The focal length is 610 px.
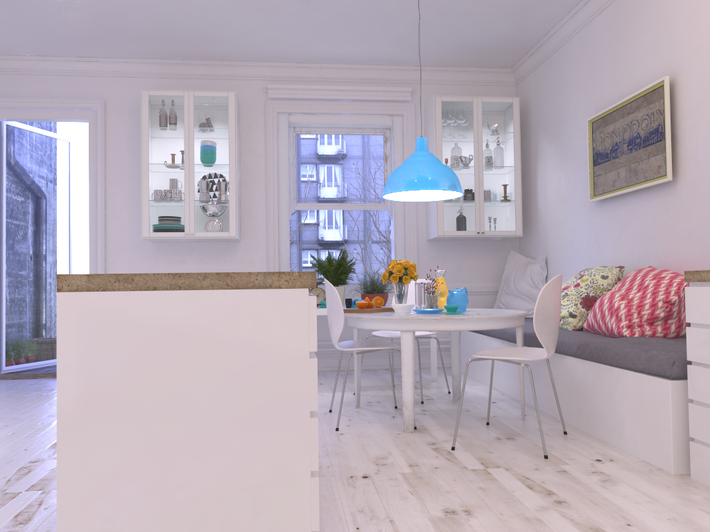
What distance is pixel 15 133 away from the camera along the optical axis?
5981 millimetres

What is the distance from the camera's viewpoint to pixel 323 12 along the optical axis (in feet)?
15.7

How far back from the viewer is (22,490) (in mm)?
2461

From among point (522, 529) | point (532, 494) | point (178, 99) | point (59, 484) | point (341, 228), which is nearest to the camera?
point (59, 484)

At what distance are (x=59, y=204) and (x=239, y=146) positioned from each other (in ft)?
7.19

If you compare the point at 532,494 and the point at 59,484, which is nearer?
the point at 59,484

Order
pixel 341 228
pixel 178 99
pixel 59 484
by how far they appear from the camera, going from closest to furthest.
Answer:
pixel 59 484 → pixel 178 99 → pixel 341 228

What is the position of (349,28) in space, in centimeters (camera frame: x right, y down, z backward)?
(-4, -197, -508)

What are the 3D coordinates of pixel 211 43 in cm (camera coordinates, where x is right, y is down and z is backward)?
(-126, -194, -537)

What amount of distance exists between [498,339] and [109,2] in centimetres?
383

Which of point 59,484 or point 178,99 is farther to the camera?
point 178,99

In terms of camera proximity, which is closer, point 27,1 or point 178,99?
point 27,1

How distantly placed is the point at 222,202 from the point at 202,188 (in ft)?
0.69

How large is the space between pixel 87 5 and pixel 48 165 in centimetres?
230

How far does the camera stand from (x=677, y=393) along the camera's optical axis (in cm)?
256

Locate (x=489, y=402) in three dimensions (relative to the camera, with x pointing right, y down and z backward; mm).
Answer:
(754, 766, -3458)

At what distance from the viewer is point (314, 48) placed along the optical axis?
18.1ft

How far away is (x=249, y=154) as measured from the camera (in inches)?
230

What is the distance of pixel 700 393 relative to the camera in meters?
2.44

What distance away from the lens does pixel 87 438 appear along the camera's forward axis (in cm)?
154

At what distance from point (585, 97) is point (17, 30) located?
4.60m

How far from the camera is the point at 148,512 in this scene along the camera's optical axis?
1.55 metres

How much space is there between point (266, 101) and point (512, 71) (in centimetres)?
244
